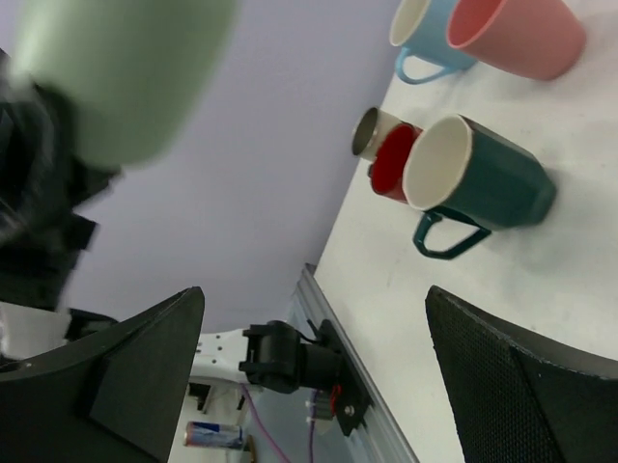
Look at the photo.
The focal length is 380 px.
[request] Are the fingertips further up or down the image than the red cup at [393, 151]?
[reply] down
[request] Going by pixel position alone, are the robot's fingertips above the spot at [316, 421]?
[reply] yes
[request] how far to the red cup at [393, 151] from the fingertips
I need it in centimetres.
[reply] 35.7
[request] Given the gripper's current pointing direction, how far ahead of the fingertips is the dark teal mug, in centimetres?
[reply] 13.5
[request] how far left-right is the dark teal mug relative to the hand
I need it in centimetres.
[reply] right by 11.5
